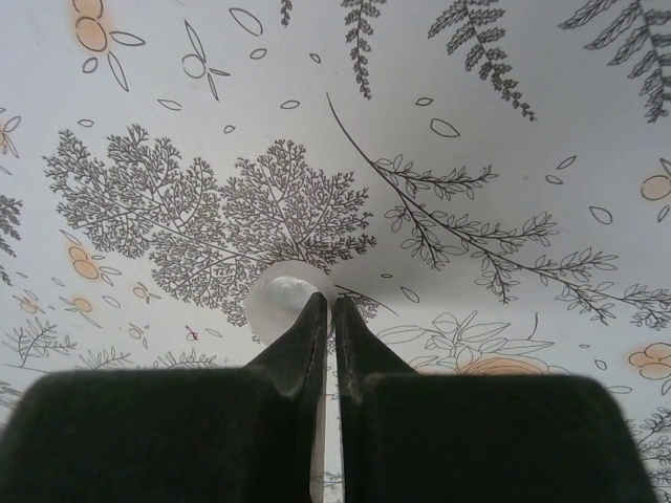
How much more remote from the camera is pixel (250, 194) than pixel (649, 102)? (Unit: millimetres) Pixel (250, 194) sits 38 millimeters further back.
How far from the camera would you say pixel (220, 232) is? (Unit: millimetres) It's about 148 millimeters away.
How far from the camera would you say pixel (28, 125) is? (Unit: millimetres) Depth: 140 millimeters.
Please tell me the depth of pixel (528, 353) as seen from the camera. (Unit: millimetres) Roughly 150 millimeters.
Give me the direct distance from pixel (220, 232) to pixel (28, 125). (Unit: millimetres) approx 74 millimeters
